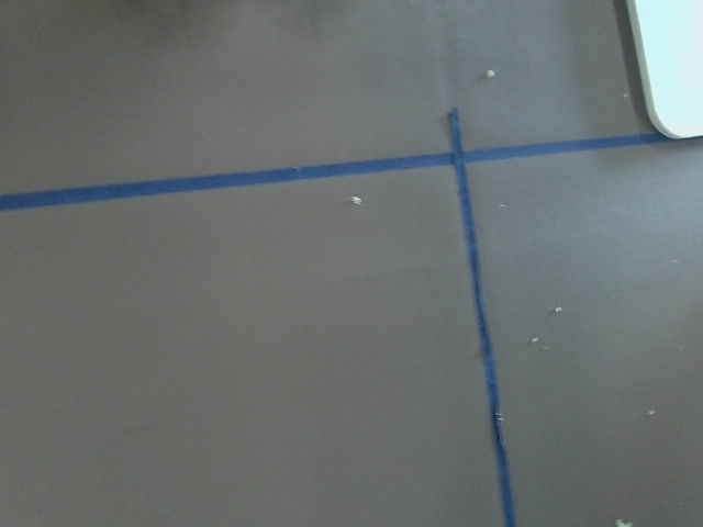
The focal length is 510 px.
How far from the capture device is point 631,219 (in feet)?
1.540

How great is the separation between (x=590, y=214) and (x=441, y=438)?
0.237 meters

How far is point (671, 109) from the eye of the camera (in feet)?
1.603

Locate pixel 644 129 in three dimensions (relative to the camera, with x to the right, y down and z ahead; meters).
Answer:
(0.276, -0.130, 0.481)

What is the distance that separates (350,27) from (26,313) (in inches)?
11.89

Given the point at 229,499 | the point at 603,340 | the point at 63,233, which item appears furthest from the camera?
the point at 603,340

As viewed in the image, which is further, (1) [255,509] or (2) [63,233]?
(1) [255,509]

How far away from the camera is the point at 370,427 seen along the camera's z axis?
377 millimetres

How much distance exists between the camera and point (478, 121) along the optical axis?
424mm

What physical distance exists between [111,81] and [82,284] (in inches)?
5.31

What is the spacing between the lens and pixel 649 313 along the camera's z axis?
470 millimetres

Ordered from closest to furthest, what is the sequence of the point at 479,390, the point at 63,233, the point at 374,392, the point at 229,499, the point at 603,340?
the point at 63,233 → the point at 229,499 → the point at 374,392 → the point at 479,390 → the point at 603,340

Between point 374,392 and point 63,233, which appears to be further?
point 374,392

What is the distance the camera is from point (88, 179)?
12.93 inches

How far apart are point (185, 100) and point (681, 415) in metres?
0.507

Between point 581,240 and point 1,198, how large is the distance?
440 mm

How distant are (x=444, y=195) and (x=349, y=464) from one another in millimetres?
218

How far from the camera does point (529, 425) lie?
42.1cm

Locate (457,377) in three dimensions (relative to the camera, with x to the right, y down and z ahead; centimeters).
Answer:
(8.3, 8.7, 40.2)

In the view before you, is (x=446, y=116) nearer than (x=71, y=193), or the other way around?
(x=71, y=193)

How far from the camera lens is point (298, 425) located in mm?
361

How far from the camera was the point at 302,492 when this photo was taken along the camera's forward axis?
358 millimetres

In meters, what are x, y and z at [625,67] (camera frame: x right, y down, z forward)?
(0.257, -0.187, 0.478)
